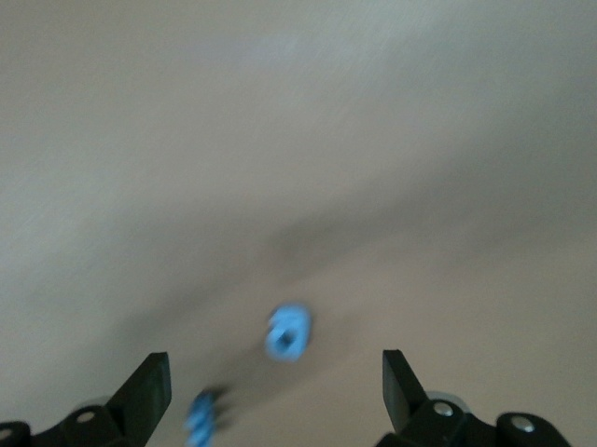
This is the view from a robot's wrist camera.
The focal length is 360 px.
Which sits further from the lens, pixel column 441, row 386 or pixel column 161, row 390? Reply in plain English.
Pixel column 441, row 386 is more distant.
